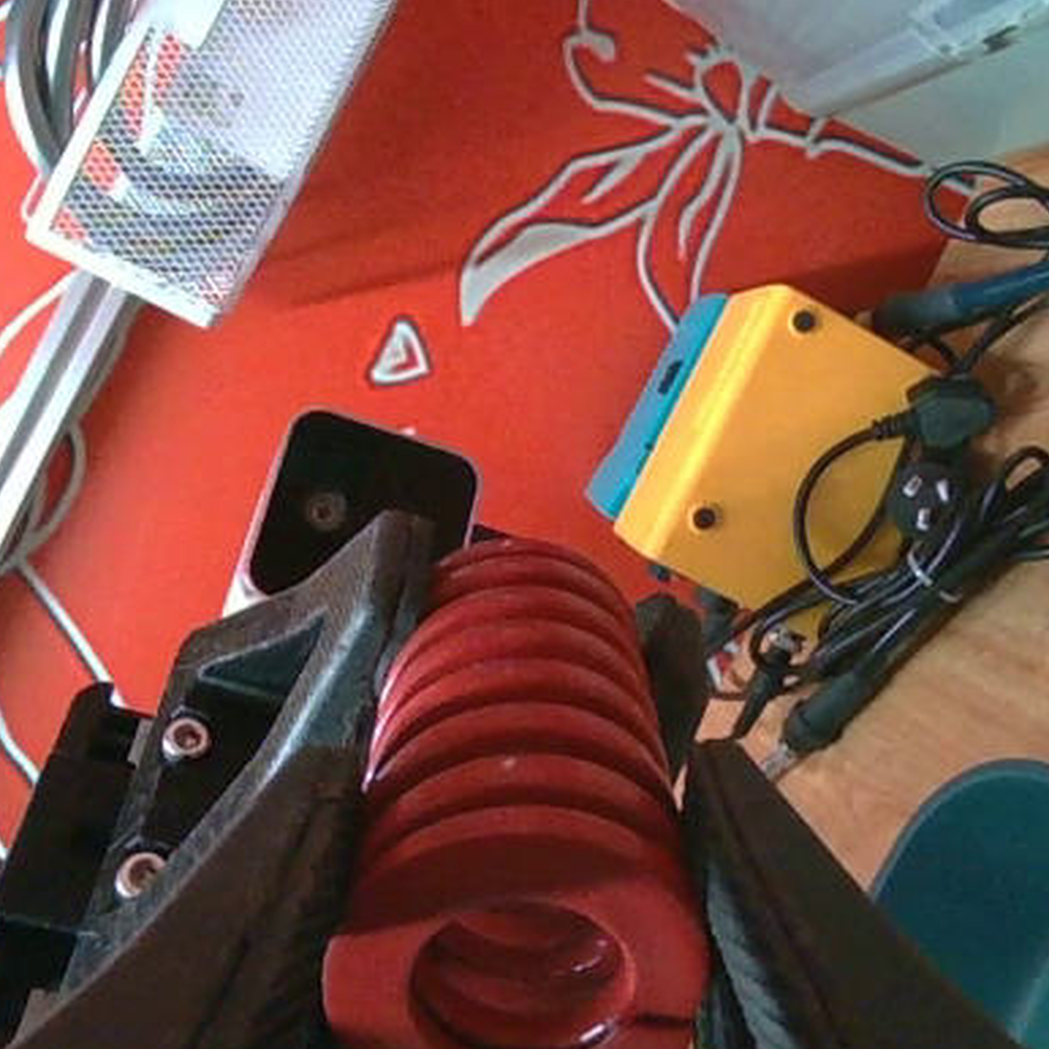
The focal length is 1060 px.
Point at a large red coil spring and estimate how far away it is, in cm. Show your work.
Pixel: (523, 944)
Edges: (368, 812), (672, 812)
Apparent size = 672 − 368 = 304 px
Real size ≈ 2.4 cm
Depth = focal length × real size / apparent size = 1060 × 2.4 / 304 = 8.4 cm
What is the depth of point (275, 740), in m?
0.120
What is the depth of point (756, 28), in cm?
57.9
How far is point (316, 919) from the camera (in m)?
0.073
